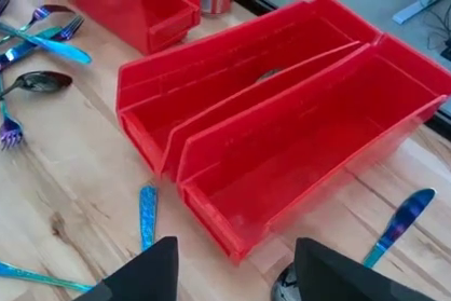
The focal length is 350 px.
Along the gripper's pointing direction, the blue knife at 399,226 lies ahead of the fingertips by 0.253 m.
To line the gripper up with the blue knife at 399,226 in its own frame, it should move 0.201 m right and 0.114 m down.
